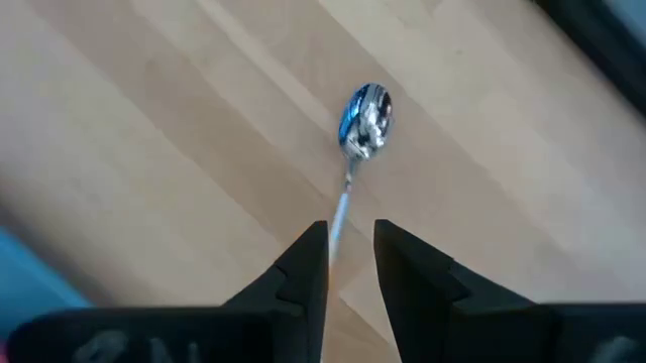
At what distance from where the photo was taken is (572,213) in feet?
0.783

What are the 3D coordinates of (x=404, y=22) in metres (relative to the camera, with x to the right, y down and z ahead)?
(0.055, -0.108, 0.224)

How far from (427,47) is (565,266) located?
7.61 inches

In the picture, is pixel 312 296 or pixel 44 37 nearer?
pixel 312 296

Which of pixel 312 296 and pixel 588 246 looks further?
pixel 588 246

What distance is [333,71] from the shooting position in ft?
0.754

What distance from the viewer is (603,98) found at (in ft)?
0.743

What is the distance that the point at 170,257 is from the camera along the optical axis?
0.253 metres

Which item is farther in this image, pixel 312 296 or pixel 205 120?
pixel 205 120

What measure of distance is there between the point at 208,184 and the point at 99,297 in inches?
5.18

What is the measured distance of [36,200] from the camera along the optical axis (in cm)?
25.1

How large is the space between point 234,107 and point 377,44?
110mm

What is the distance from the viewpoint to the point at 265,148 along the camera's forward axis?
0.239 meters

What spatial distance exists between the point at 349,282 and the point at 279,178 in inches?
3.78

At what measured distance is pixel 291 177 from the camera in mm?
241

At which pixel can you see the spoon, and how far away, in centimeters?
(365, 120), 22.1 centimeters

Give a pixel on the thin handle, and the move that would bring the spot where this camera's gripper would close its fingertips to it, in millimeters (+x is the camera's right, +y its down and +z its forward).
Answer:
(342, 206), offset (3, 1, 134)

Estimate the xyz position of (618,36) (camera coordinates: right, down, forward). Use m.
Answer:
(0.187, -0.091, 0.207)

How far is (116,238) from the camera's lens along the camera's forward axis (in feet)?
0.828
